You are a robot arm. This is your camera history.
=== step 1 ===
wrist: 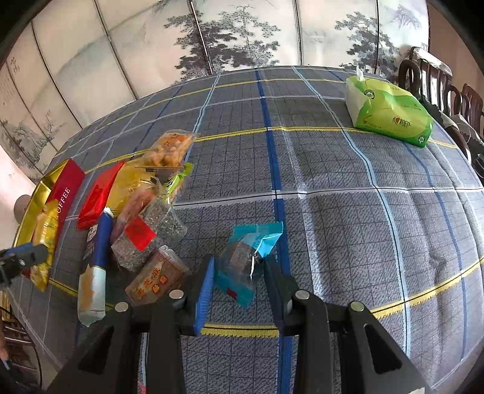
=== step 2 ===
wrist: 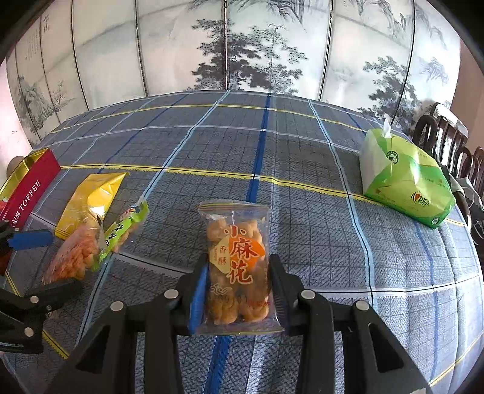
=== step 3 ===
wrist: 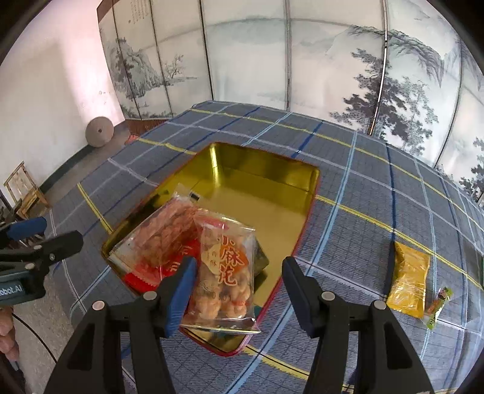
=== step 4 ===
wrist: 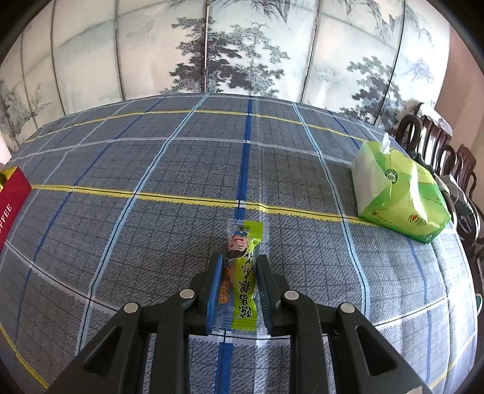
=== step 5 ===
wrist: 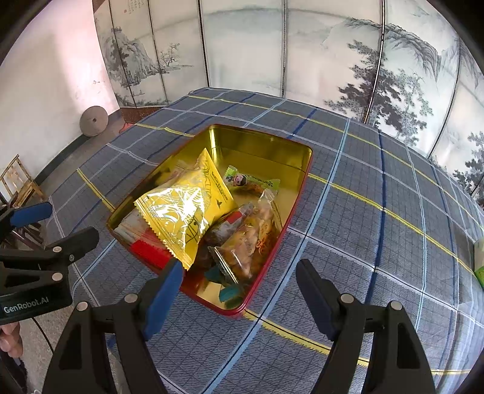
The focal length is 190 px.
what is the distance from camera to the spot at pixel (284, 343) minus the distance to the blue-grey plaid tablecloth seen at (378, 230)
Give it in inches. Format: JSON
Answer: {"estimate_in": -2.7}
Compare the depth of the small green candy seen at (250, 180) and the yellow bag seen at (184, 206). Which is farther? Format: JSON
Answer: {"estimate": "small green candy"}
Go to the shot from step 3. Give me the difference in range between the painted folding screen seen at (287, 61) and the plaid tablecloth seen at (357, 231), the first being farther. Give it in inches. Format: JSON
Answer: {"estimate_in": 20.1}
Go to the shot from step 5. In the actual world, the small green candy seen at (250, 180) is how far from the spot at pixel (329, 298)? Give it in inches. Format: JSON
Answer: {"estimate_in": 8.2}
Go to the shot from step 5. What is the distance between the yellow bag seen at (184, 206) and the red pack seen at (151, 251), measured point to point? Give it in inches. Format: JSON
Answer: {"estimate_in": 2.3}
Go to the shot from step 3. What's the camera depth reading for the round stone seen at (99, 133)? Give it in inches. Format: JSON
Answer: {"estimate_in": 78.4}
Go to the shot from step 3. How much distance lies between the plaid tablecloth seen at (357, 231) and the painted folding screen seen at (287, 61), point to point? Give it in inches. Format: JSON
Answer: {"estimate_in": 37.9}
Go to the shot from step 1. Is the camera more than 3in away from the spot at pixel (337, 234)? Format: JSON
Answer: {"estimate": true}
